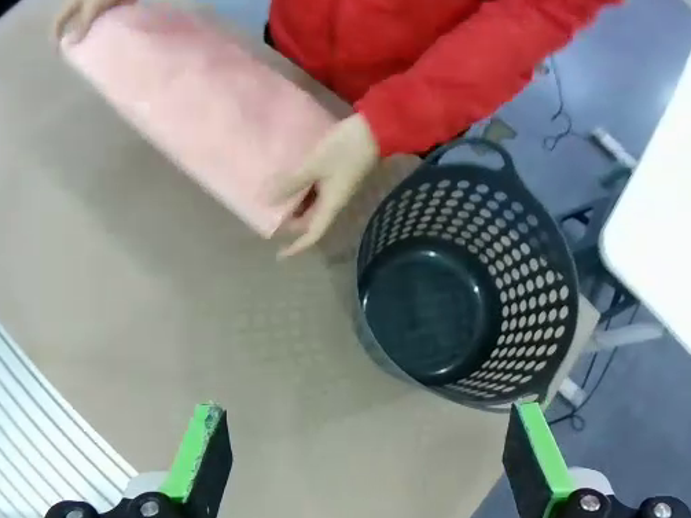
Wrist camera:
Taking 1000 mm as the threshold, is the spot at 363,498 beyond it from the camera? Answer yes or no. No.
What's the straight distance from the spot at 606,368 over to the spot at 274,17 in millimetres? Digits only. 1601
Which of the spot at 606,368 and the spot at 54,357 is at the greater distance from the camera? spot at 606,368
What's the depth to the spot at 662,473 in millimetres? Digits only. 1540
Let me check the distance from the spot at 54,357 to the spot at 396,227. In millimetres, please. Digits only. 494
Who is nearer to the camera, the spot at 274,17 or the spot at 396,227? spot at 396,227
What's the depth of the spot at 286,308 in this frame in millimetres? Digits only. 652
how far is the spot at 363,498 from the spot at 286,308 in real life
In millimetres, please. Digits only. 271
